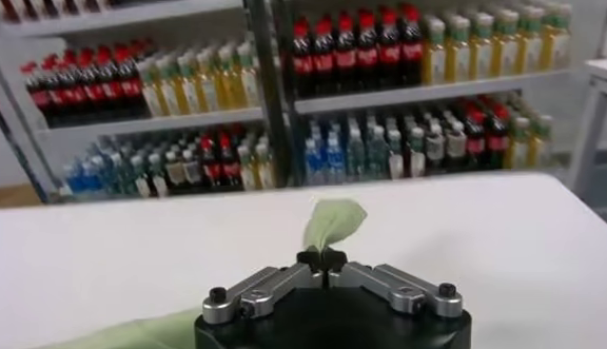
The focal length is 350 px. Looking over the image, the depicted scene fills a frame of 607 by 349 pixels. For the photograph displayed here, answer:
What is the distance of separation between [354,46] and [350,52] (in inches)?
0.85

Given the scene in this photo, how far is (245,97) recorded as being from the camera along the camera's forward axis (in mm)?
1237

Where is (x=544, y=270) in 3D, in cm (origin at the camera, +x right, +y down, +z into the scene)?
(23.2, 9.2, 32.6)

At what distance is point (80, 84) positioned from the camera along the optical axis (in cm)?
126.5

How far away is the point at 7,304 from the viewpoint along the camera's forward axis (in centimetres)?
38.9

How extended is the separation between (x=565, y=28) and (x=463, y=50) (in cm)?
30.4

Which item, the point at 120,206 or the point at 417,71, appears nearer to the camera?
the point at 120,206

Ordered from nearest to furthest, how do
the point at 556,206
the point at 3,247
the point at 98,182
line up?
1. the point at 556,206
2. the point at 3,247
3. the point at 98,182

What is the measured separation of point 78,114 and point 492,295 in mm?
1471

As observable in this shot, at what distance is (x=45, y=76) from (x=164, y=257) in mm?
1222

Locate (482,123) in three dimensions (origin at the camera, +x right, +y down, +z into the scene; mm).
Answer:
(618, -175, 1191)

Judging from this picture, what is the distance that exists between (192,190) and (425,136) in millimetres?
904

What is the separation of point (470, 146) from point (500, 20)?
1.318ft

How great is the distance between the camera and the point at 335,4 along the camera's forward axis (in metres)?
1.328

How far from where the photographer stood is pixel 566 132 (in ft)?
3.910

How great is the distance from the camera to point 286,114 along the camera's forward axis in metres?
1.160

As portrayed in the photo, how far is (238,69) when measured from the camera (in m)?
1.215

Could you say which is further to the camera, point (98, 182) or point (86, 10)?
point (98, 182)

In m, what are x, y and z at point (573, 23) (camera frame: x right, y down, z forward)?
(0.833, -0.464, 1.056)

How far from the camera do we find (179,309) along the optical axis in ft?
1.141

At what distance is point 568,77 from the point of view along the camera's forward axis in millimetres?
1077

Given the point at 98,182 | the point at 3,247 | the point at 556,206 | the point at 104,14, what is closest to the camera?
the point at 556,206

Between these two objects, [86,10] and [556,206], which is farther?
[86,10]
